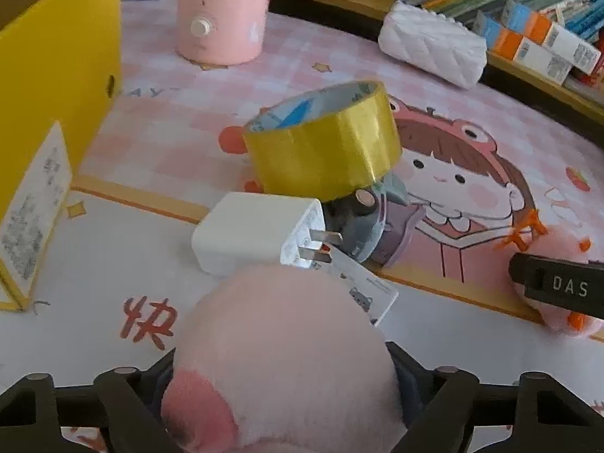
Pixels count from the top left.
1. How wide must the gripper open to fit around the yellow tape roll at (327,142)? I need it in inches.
3.2
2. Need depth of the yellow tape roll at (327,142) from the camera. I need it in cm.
19.1
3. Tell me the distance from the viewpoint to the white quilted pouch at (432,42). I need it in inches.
14.9
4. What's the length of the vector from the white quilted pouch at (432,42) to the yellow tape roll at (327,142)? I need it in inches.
11.5
